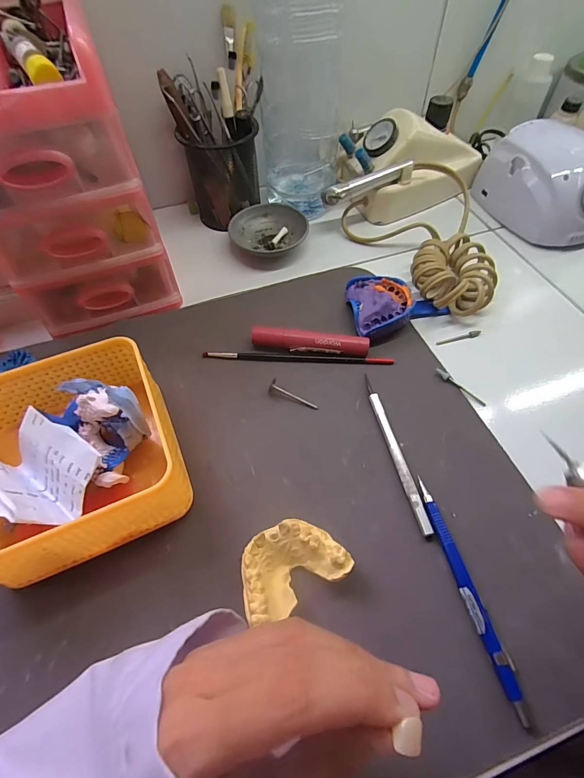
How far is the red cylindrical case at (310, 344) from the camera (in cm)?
34.7
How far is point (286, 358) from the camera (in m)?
0.345
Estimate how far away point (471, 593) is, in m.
0.236
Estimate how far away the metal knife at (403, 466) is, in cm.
29.5
